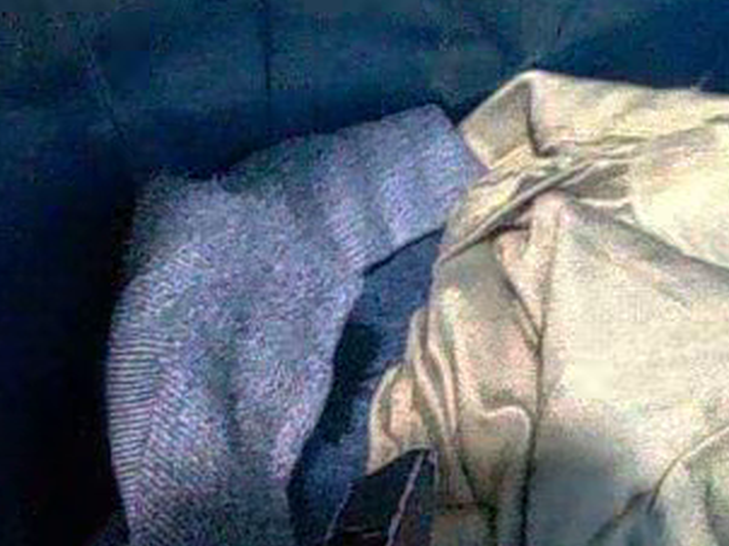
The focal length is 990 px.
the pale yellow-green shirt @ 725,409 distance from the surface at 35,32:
15.0 cm.
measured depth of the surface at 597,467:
19.8 cm.
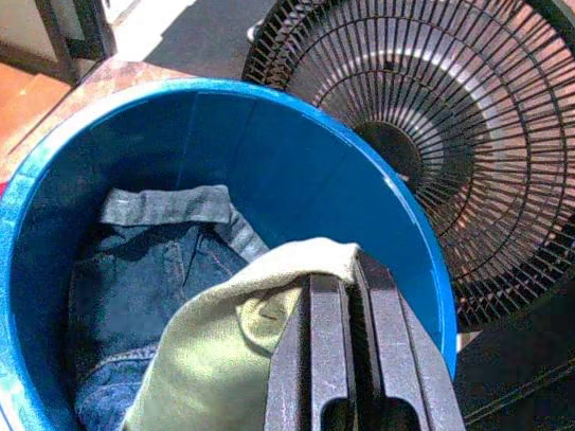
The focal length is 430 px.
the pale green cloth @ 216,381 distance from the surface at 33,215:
18.6 cm.
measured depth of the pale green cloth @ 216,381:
12.1 cm.
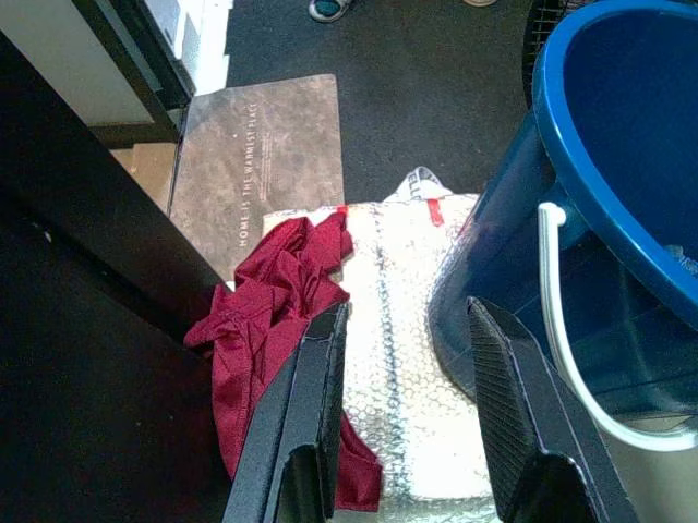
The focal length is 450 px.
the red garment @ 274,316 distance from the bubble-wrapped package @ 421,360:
17.1 cm.
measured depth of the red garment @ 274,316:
48.3 cm.
